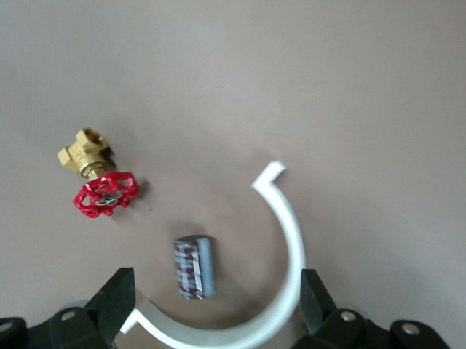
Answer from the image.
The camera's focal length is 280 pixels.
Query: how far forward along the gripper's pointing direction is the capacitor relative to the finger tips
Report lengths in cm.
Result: 6.4 centimeters in the pointing direction.
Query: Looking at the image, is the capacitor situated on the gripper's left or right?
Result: left
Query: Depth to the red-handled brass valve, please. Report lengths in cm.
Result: Close to 21.8 centimeters.
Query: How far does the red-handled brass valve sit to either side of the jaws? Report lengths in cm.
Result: Roughly 9.5 centimeters left.
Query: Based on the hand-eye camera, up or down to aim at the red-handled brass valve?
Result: Up, in the camera frame.
